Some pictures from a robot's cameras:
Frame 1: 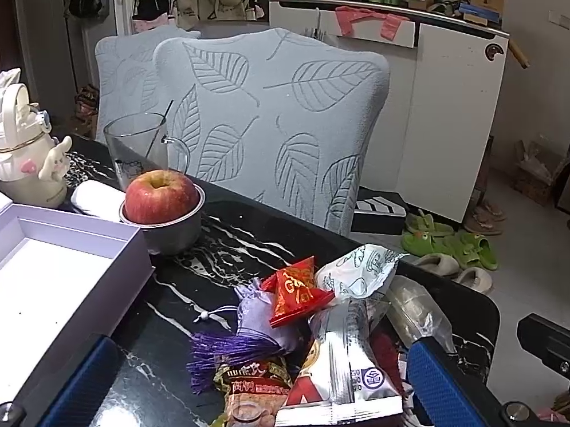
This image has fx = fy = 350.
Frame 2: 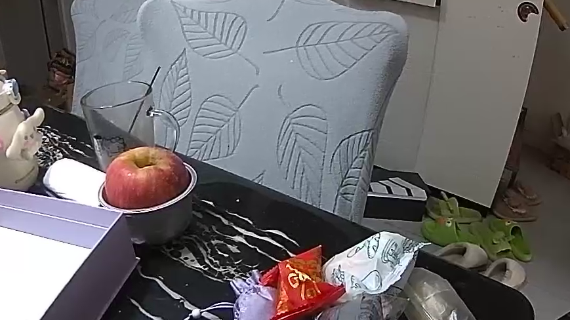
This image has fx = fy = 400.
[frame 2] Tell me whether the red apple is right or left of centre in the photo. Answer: left
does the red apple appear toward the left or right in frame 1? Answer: left
